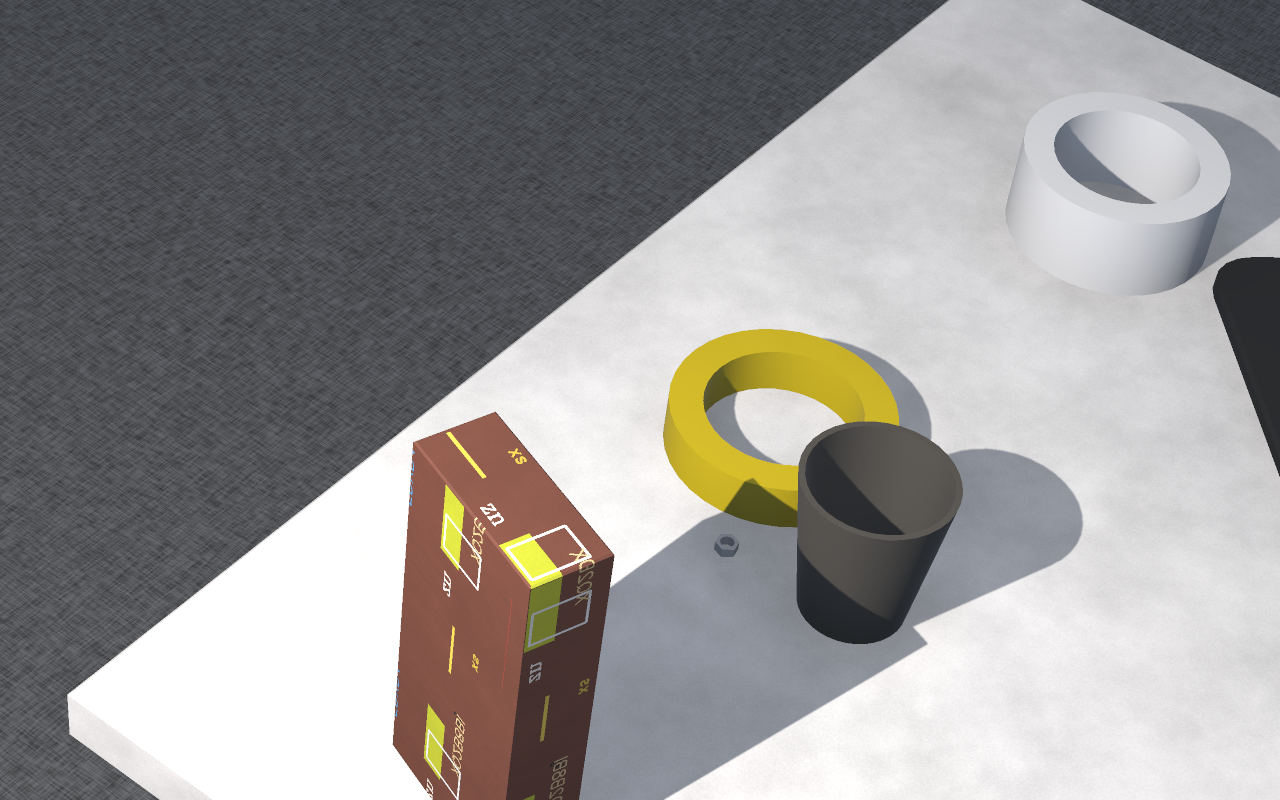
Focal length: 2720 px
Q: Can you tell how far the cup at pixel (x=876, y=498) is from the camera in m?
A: 1.21
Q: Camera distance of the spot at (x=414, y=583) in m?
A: 1.05
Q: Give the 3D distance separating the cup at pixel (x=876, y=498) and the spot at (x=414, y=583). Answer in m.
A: 0.25
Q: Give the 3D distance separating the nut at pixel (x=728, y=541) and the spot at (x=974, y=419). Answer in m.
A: 0.15
